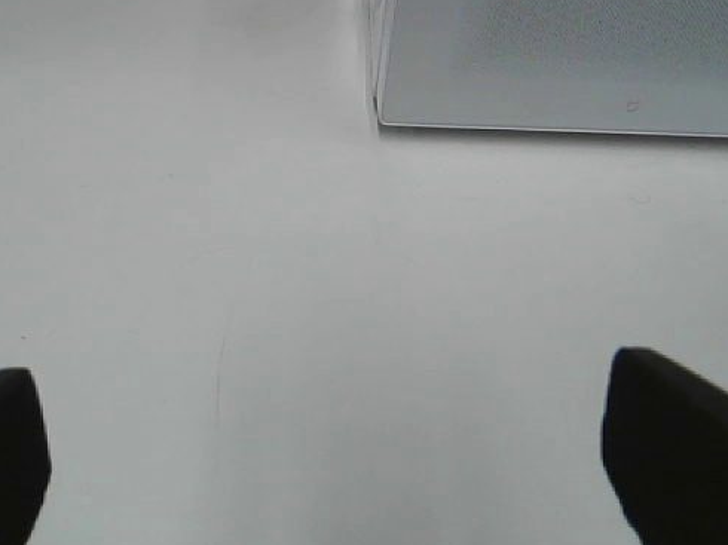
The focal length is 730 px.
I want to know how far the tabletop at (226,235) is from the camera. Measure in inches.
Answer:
18.6
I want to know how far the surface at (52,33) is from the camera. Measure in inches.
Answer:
23.3
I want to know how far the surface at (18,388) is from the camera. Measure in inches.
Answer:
4.3
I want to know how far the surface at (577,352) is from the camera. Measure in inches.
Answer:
17.3
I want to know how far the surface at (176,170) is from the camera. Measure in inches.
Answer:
20.0
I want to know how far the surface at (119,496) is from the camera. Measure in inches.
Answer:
14.3
